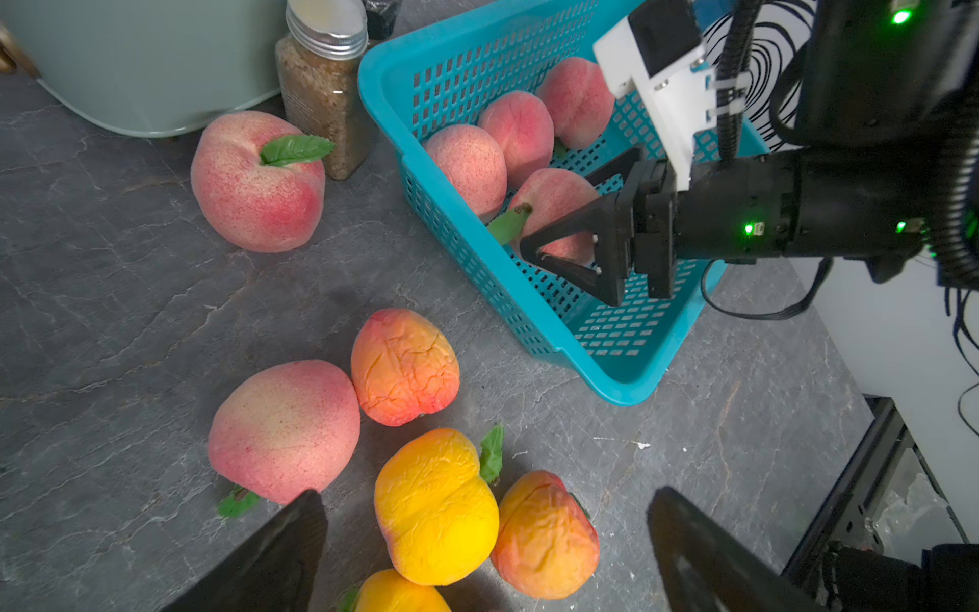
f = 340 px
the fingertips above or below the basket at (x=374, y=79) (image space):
below
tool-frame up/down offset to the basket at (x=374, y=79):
up: 110 millimetres
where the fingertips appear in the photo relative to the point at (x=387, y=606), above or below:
above
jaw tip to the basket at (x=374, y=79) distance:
215 millimetres
